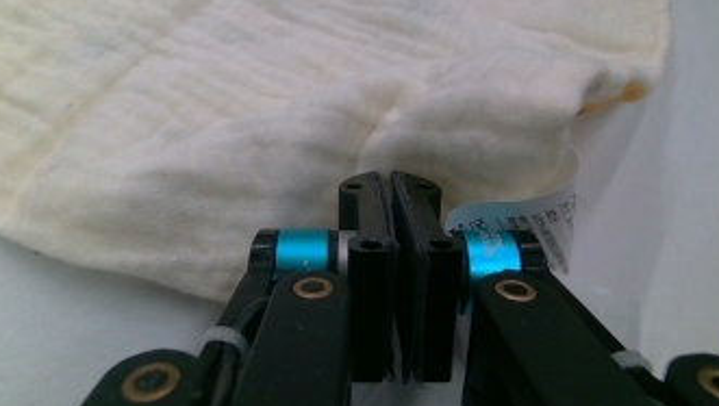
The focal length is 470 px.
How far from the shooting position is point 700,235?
13.2cm

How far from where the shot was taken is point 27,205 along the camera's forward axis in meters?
0.110

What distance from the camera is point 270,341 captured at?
0.060m

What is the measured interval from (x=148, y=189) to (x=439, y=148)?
63 millimetres

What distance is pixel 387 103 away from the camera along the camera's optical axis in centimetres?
11.9

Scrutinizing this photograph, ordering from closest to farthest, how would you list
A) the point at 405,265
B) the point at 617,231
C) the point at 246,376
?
the point at 246,376 < the point at 405,265 < the point at 617,231

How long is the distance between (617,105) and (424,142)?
0.082 m

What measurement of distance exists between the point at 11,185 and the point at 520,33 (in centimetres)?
15.8

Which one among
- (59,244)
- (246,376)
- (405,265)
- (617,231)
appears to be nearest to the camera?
(246,376)

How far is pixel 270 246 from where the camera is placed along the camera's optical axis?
83 mm

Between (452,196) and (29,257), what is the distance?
0.099 m

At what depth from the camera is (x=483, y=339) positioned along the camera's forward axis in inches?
2.79

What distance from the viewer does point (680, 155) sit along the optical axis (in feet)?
0.476

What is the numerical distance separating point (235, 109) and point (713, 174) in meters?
0.142

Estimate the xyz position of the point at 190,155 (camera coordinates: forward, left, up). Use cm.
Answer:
(9.4, 3.5, 1.0)

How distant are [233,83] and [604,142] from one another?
0.367 feet

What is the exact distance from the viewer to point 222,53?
14.1 centimetres

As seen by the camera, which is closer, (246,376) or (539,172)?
(246,376)

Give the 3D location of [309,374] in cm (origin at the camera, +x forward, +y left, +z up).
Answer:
(5.5, 0.6, -2.0)

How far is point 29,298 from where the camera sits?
0.329ft

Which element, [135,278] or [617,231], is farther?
[617,231]

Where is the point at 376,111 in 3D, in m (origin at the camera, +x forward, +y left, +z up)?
(0.116, -0.004, 0.022)

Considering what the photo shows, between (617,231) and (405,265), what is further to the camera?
(617,231)
